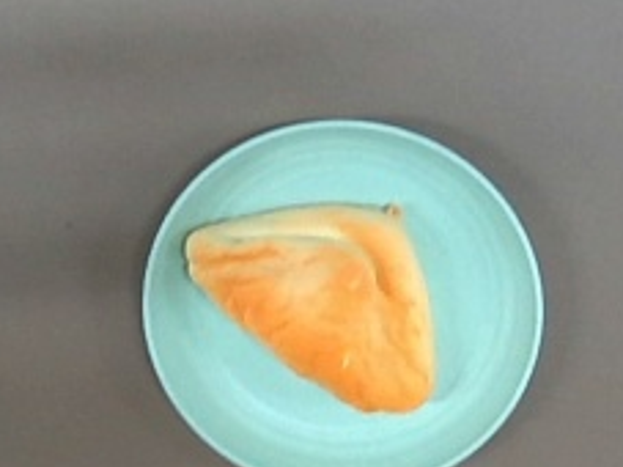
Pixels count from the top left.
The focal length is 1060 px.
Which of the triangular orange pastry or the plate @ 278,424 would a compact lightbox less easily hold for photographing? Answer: the plate
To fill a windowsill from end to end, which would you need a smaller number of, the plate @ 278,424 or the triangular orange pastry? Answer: the plate
